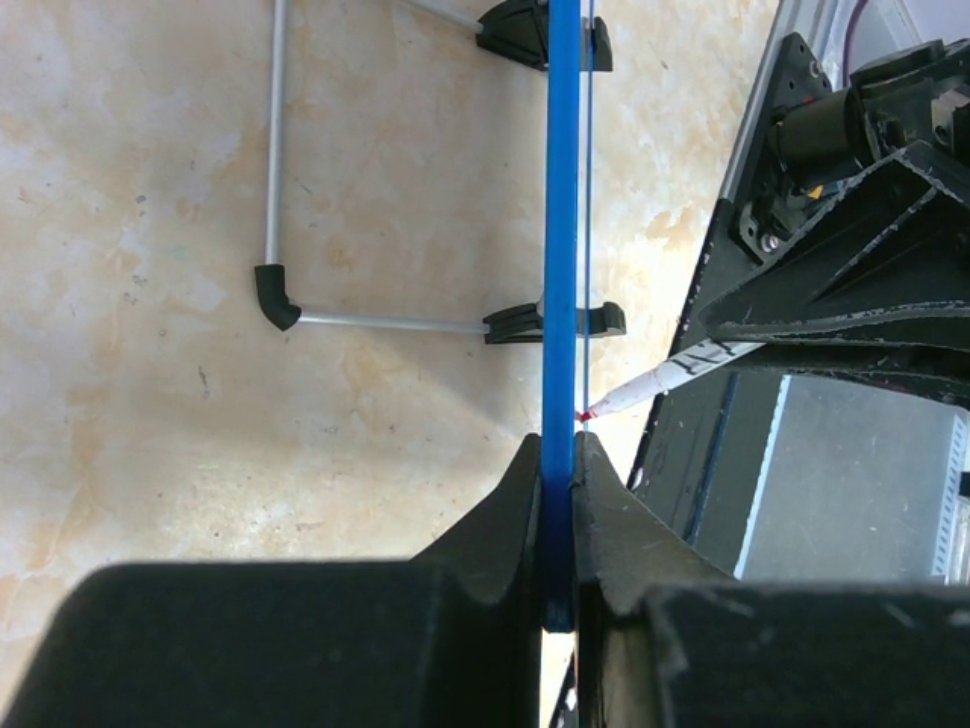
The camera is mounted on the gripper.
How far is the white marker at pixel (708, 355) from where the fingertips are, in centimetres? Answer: 9.0 centimetres
